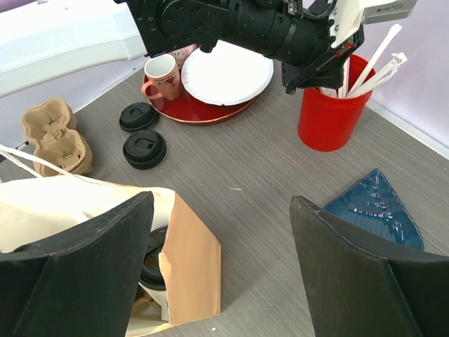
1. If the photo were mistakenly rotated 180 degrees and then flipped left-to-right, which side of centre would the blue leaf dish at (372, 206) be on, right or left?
right
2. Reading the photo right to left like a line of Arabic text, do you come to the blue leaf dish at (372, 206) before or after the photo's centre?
before
